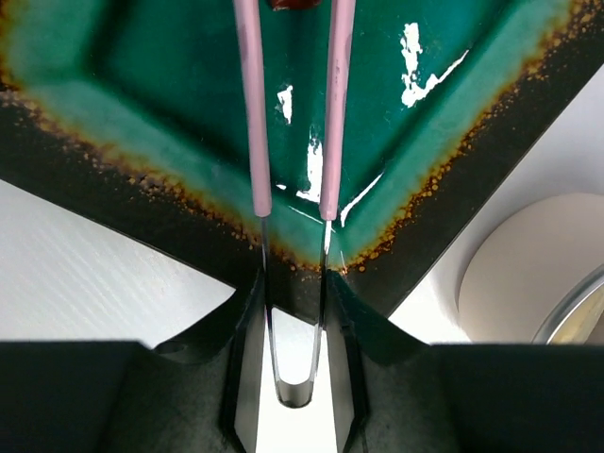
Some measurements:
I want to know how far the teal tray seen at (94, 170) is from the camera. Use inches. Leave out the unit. 5.1
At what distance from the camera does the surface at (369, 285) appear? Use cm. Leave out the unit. 17.6
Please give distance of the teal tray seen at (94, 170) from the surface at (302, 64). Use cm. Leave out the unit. 8.6
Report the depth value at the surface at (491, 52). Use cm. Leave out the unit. 15.0
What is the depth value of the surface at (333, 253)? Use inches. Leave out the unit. 6.8
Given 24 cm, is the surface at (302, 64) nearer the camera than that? Yes
